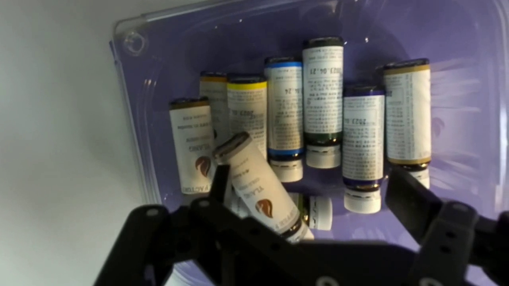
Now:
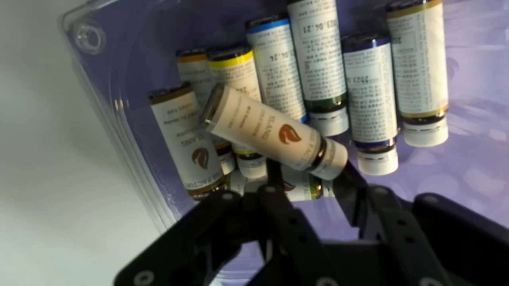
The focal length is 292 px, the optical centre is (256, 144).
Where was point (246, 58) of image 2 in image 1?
[259, 86]
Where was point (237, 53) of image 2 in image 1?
[253, 81]
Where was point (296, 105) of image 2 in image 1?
[298, 136]
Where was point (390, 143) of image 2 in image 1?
[375, 185]
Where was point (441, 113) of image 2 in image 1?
[423, 164]
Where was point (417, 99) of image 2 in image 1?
[401, 147]
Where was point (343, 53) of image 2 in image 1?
[344, 97]
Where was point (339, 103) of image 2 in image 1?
[334, 140]
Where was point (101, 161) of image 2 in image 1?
[110, 160]
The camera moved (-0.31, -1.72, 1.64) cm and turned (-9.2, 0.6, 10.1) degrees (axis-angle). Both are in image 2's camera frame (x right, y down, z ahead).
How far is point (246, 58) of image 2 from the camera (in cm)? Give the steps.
In image 1: (259, 86)
Lens distortion: small
Without the rotation = (259, 86) rotated by (9.2, -0.6, -10.1) degrees = (241, 36)
Disparity in y = 36 − 58 = -22 px
Pixels from centre = 36 − 144 = -108 px
Depth = (focal length × move down − pixels from centre × move ahead) ÷ disparity = (292 × (-1.72) − (-108) × 1.64) ÷ (-22) = (-502.24 − (-177.12)) ÷ (-22) = -325.12 ÷ (-22) = 14.8 cm
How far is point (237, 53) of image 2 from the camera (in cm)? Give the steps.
In image 1: (253, 81)
Lens distortion: small
Without the rotation = (253, 81) rotated by (9.2, -0.6, -10.1) degrees = (234, 32)
Disparity in y = 32 − 53 = -21 px
Pixels from centre = 32 − 144 = -112 px
Depth = (focal length × move down − pixels from centre × move ahead) ÷ disparity = (292 × (-1.72) − (-112) × 1.64) ÷ (-21) = (-502.24 − (-183.68)) ÷ (-21) = -318.56 ÷ (-21) = 15.2 cm
